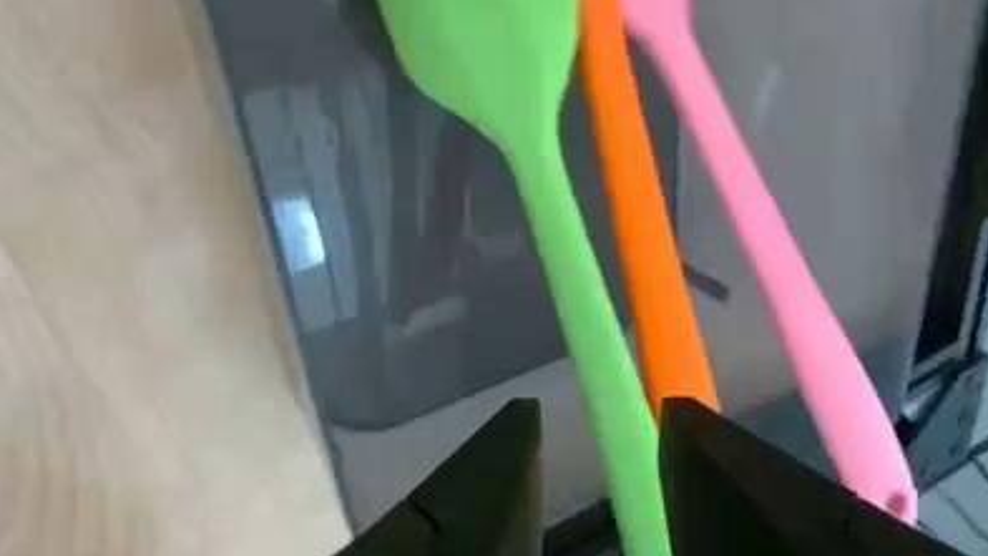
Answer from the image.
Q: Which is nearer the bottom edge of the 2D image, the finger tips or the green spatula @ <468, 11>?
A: The finger tips are closer to the bottom edge than the green spatula @ <468, 11>.
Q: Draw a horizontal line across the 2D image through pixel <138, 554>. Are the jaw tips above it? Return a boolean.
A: True.
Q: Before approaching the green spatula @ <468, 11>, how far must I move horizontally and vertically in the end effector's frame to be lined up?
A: You'd move 2.0 centimeters left and 5.2 centimeters up.
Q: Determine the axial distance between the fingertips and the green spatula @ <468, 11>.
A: Looks like 6.5 centimeters.
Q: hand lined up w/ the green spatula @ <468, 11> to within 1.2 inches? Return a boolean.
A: false
